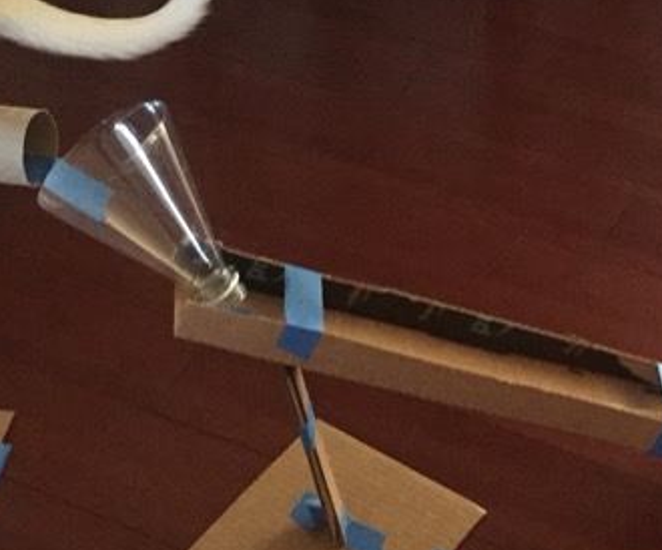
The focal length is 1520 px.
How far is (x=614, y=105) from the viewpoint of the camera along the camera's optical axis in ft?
5.54

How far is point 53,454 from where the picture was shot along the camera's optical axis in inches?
54.1

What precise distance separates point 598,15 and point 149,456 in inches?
31.4

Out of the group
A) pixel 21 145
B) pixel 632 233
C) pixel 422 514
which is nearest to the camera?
pixel 21 145

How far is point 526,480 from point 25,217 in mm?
616

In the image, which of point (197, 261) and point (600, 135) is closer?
point (197, 261)

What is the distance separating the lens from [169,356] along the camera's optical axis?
4.75 ft

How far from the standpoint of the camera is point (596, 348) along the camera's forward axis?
3.89 ft

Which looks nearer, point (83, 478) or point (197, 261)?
point (197, 261)

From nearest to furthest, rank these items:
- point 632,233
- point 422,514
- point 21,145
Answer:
point 21,145 < point 422,514 < point 632,233

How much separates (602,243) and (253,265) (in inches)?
20.5

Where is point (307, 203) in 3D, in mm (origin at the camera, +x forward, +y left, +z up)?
(1602, 24, 74)

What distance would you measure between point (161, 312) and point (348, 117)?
35 cm

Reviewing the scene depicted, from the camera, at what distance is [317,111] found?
5.62 ft

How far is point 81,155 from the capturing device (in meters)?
1.02

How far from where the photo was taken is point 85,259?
5.10ft

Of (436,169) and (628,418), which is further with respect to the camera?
(436,169)

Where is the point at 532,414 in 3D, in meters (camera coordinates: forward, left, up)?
(1.16, -0.15, -0.11)

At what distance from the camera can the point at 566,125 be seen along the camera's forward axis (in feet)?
5.47

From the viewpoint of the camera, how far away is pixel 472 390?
114 cm

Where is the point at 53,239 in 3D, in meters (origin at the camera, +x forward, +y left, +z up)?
(1.58, 0.29, 0.04)

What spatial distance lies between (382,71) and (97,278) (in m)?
0.44

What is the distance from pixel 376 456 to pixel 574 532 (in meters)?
0.19
